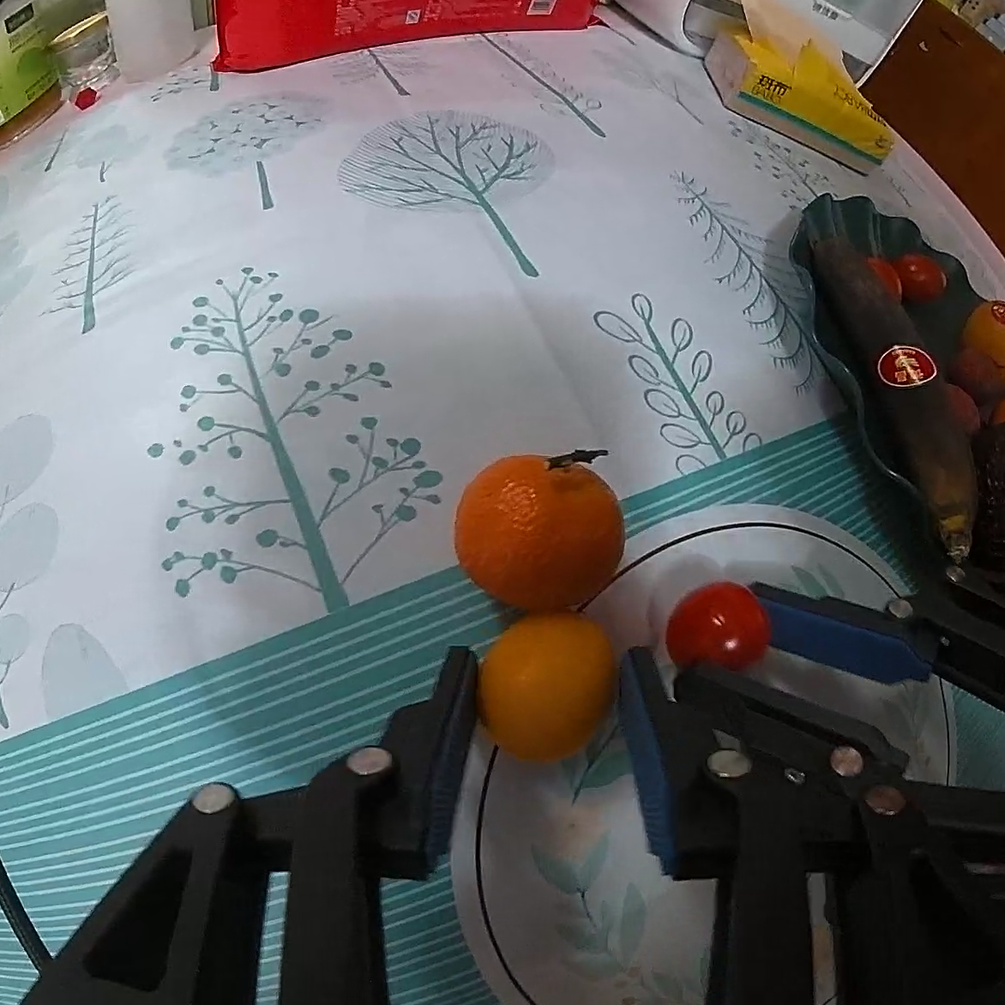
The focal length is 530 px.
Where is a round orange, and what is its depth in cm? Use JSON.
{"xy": [536, 524], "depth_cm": 10.8}
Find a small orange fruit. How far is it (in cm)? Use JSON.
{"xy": [545, 683], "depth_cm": 10.5}
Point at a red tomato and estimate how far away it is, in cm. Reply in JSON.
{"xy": [717, 624], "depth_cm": 12.1}
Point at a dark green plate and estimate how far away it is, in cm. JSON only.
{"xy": [879, 233], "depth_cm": 22.0}
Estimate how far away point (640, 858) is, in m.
0.12
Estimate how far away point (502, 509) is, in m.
0.11
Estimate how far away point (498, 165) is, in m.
0.19
